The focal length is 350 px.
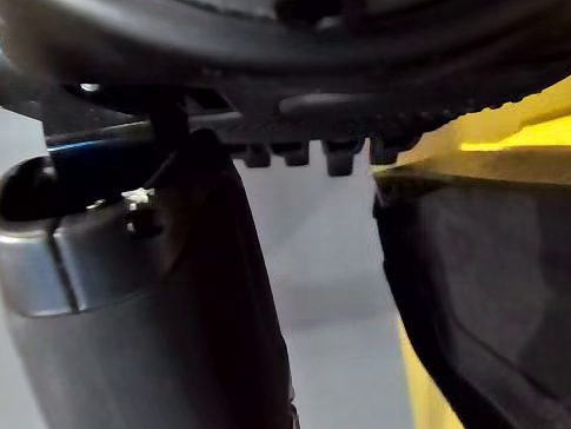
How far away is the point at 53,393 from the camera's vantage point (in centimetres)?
6.4

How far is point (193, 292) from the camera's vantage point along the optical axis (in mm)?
62

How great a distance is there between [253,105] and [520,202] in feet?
0.308

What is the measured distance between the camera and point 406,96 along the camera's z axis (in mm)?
71

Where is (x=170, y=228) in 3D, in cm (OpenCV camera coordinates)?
(-1.9, 0.2, 5.8)

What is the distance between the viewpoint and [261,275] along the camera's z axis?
83 millimetres

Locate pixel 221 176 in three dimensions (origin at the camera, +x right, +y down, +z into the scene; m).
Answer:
(-0.013, -0.008, 0.075)

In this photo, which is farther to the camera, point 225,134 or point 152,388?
point 225,134

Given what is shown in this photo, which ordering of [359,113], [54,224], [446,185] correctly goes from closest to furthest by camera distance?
[54,224] → [359,113] → [446,185]

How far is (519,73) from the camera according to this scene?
66 mm

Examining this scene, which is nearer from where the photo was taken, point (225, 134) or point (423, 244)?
point (225, 134)

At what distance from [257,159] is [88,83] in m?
0.057

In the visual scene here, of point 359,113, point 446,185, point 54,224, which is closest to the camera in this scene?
point 54,224

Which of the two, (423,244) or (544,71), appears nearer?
(544,71)

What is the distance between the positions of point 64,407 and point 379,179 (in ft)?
0.544

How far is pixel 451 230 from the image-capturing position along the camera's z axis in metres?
0.155

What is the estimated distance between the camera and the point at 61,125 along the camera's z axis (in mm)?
71

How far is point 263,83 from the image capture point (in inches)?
2.51

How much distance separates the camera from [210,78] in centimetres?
6.1

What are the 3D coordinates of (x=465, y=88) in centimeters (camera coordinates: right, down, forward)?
(3.5, -2.5, 6.9)

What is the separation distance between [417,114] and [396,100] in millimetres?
12

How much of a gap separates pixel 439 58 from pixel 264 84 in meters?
0.030

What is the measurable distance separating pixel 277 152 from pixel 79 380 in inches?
2.88
